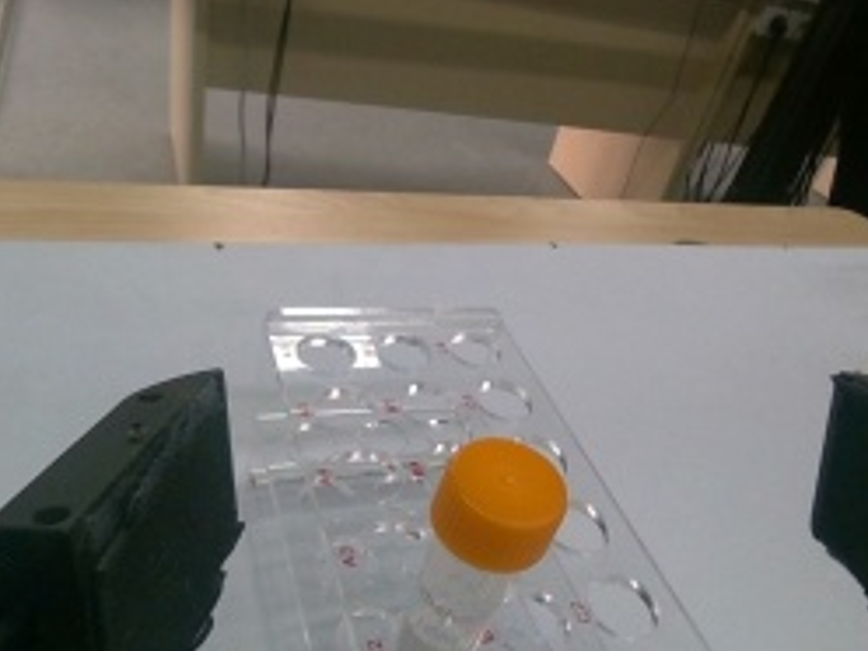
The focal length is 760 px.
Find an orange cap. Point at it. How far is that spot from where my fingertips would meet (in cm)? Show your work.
Where the fingertips would meet: pixel (514, 415), depth ≈ 11.2 cm
Orange cap: pixel (502, 491), depth ≈ 12.2 cm
Forward = object depth - fingertip depth = 12.2 - 11.2 = 1.0 cm
Right of the fingertips ≈ -0.1 cm
Down from the fingertips ≈ 1.2 cm
Straight-line distance = √(forward² + right² + down²) = √(1.0² + (-0.1)² + 1.2²) = 1.6 cm
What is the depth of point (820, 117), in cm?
143.6
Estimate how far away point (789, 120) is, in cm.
143.0
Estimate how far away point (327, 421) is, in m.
0.203
